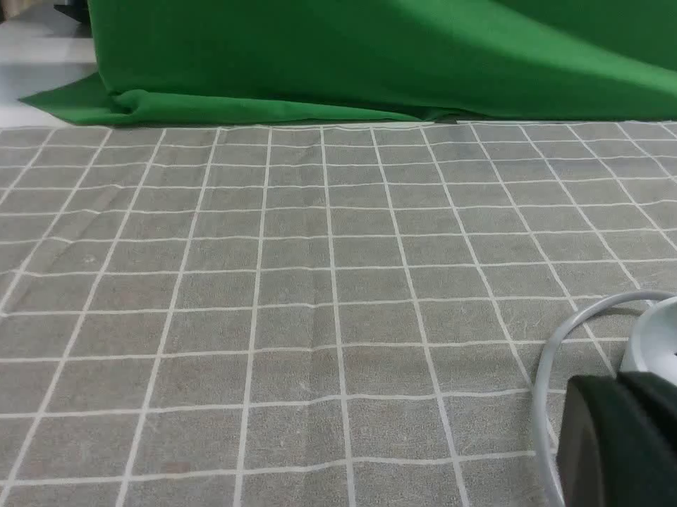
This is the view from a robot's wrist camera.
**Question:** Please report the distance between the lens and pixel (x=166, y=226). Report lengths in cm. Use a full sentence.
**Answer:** The depth of pixel (x=166, y=226) is 44.9cm.

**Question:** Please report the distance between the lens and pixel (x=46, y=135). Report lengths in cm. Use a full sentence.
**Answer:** The depth of pixel (x=46, y=135) is 57.9cm.

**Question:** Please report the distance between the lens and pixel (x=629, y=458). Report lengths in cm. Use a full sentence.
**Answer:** The depth of pixel (x=629, y=458) is 8.8cm.

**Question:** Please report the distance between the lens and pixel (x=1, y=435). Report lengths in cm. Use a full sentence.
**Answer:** The depth of pixel (x=1, y=435) is 30.4cm.

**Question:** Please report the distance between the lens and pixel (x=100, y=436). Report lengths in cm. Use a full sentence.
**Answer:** The depth of pixel (x=100, y=436) is 30.1cm.

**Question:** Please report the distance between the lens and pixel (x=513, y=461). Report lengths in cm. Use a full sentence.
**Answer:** The depth of pixel (x=513, y=461) is 28.1cm.

